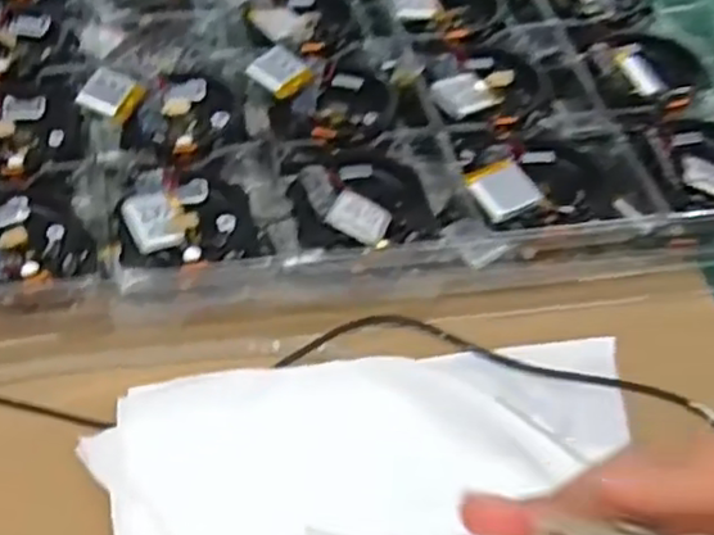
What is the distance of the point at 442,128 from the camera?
348mm

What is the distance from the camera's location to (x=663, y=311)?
0.356 m

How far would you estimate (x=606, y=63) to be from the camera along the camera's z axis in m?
0.389

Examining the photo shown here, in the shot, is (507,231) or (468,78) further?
(468,78)

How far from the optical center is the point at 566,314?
0.352m

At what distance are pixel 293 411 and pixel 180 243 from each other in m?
0.076

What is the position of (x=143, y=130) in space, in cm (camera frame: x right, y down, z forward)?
(-9.2, -5.8, 33.3)

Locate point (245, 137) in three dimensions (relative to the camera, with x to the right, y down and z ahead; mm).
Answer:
(-49, -55, 343)

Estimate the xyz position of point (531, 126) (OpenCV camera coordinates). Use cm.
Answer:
(6.8, -5.8, 36.4)

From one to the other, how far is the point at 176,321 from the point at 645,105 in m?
0.215

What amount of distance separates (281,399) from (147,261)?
0.073 metres

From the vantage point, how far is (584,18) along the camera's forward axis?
0.415m

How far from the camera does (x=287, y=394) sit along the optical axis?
0.301 meters

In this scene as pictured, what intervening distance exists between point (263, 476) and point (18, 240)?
12.5 cm

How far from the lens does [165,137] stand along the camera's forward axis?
0.328 metres

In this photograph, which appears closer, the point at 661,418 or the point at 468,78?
the point at 661,418

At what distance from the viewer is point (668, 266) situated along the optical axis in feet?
1.186

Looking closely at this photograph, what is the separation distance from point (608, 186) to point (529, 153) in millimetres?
33

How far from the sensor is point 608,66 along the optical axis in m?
0.389

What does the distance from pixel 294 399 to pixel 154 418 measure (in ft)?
0.176
